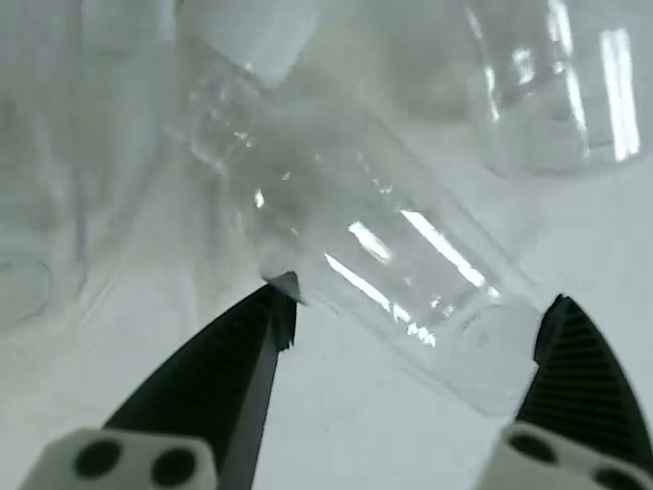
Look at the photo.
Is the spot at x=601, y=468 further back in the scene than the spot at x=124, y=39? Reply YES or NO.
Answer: NO
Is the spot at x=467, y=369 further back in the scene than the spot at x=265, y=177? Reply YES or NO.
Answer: YES
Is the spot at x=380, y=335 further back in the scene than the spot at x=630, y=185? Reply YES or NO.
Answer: YES
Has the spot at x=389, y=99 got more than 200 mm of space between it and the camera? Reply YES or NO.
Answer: NO
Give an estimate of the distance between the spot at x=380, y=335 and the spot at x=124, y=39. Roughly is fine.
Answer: Straight line: 130 mm.
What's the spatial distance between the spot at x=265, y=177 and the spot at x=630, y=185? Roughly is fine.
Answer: They're about 121 mm apart.
